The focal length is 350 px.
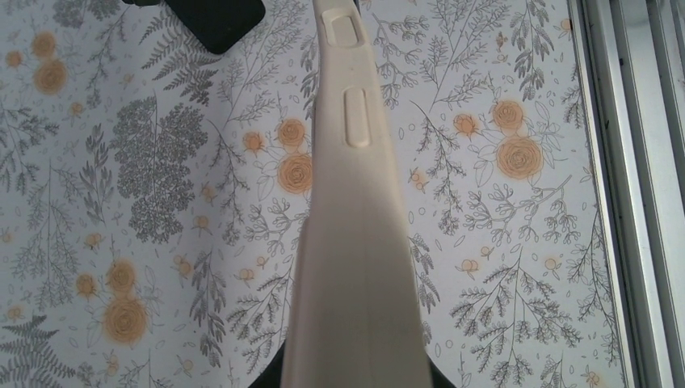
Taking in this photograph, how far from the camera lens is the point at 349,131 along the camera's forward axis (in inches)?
2.50

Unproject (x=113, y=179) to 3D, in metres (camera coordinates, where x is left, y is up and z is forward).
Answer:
(0.238, 0.014, 0.358)

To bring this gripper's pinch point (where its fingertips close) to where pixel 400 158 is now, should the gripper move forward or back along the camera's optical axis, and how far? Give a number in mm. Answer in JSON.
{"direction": "forward", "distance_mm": 231}

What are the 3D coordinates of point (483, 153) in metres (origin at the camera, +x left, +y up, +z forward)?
(-0.127, 0.036, 0.317)

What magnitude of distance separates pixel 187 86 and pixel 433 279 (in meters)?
0.309

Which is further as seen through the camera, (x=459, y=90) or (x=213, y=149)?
(x=213, y=149)

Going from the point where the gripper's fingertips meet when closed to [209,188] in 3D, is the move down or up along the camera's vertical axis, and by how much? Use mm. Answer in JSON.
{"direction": "up", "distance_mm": 39}

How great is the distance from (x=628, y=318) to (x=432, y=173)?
0.655 feet

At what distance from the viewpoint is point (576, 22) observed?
1.061ft

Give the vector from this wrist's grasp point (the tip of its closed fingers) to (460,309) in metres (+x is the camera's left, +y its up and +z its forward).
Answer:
(-0.099, -0.067, 0.207)

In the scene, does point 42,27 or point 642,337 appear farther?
point 42,27

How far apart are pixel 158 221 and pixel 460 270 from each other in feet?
0.958

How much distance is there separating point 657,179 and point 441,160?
180 millimetres

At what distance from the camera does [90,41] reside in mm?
384

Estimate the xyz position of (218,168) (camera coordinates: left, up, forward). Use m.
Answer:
(0.124, 0.024, 0.345)

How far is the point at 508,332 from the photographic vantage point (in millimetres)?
295

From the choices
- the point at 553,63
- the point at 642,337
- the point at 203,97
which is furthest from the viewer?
the point at 203,97

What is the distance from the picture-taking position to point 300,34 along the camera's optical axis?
1.163 ft

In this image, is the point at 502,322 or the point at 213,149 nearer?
the point at 502,322

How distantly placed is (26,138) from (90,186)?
0.099 meters

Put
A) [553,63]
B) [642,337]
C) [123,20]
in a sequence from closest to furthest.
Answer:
[642,337] → [553,63] → [123,20]

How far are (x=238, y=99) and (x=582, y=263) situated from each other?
1.151 ft

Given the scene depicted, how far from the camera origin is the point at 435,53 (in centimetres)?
33.5

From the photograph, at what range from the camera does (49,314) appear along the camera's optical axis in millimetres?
346

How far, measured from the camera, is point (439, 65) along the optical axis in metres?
0.333

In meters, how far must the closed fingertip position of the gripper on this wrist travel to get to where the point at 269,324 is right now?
0.250

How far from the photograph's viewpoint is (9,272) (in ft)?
1.173
